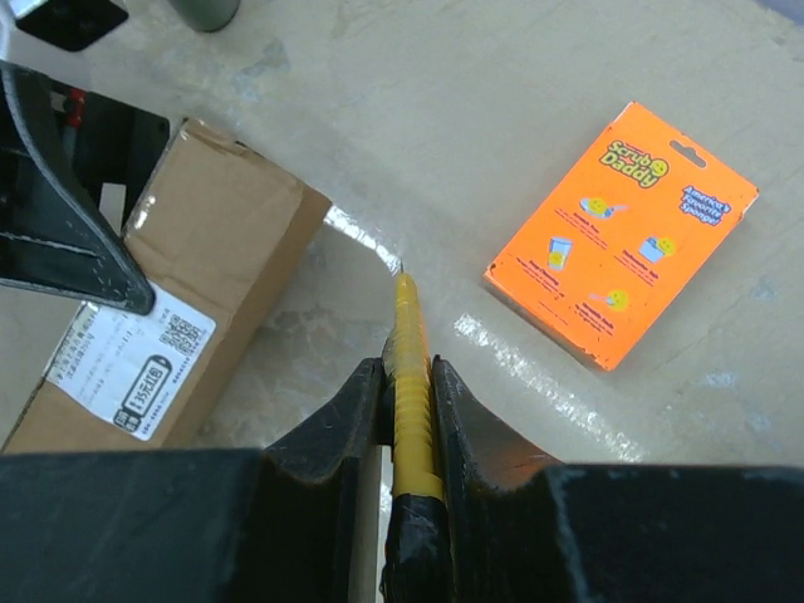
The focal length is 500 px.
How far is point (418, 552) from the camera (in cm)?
8.4
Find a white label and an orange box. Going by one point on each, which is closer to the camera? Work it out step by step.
White label: pixel (121, 363), depth ≈ 25.0 cm
Orange box: pixel (621, 235), depth ≈ 31.9 cm
Compare the depths: 25.0 < 31.9
Closer to the camera: white label
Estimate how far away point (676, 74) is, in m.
0.37
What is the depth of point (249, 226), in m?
0.24
